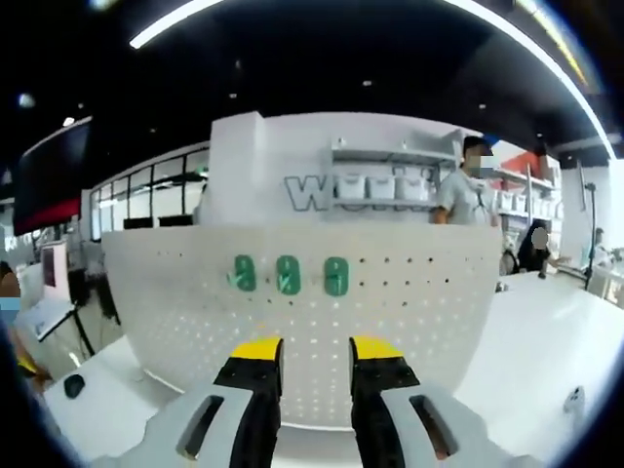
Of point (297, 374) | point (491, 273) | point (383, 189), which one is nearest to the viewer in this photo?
point (491, 273)

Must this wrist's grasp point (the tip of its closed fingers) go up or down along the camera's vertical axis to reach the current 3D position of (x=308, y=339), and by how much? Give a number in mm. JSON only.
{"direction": "down", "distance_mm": 64}

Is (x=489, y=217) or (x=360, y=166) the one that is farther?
(x=360, y=166)

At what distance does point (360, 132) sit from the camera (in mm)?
2466

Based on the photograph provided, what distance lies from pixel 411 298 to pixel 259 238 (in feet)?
0.600

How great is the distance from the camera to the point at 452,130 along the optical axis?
7.452 feet

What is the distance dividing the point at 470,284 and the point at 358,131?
9.088 ft

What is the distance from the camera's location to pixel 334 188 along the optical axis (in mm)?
2068

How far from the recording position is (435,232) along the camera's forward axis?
19.7cm

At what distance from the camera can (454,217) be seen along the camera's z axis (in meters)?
1.178

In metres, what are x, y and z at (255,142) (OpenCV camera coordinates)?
(-0.794, -1.311, 2.440)

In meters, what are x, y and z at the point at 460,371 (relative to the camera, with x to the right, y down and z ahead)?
(0.230, 0.208, 0.218)

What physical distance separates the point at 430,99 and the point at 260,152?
237.5 cm

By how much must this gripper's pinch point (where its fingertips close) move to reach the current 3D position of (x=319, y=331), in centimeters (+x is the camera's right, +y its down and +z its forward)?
(-0.7, 5.0, 10.1)

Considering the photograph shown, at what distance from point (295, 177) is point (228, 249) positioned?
258.5 cm

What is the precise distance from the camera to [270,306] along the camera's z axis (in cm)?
23.0

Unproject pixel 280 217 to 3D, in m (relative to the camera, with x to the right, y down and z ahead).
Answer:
(-0.479, -0.321, 2.755)

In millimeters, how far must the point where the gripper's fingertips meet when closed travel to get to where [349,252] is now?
97

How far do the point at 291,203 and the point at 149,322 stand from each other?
8.298ft

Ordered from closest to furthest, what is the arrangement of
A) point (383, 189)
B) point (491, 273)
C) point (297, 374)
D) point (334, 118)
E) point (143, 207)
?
point (491, 273), point (297, 374), point (383, 189), point (334, 118), point (143, 207)

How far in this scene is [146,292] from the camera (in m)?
0.261

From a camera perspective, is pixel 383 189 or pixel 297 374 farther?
pixel 383 189

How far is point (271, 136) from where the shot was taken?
8.539 feet

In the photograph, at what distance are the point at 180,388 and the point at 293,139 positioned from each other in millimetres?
2862

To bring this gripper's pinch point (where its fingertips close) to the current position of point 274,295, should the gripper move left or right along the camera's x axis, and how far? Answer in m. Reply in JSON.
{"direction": "left", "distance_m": 0.059}

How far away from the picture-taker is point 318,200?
2.676 metres

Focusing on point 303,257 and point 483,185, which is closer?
point 303,257
